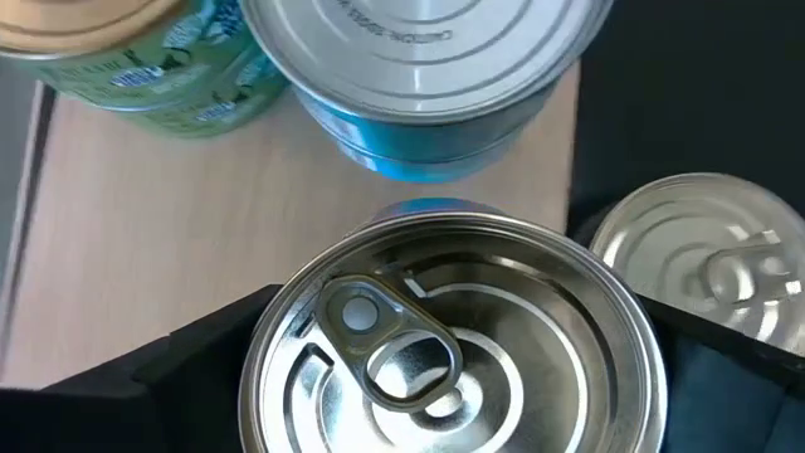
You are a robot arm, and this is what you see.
**Question:** Estimate depth: the gold lid near (45, 25).
**Answer:** It's about 89 millimetres away.

**Question:** Could you tell me the side and height adjustment to line the gripper up with the silver lid near (557, 389)?
**Answer:** The offset is 20 millimetres to the right and 2 millimetres down.

**Question:** Does the gold lid near (45, 25) appear on the right-hand side relative to the gripper? Yes or no?
**Answer:** No

**Question:** Am I supposed to move up or down in my camera frame to point at the gold lid near (45, 25)?
**Answer:** Up, in the image.

**Question:** wrist camera: gripper needs up or down to point at the tin near (423, 81)?
**Answer:** Up from the camera's view.

**Question:** How far apart sideways are the gripper tips and the tin near (423, 81), and in what direction?
**Answer:** About 6 millimetres to the left.

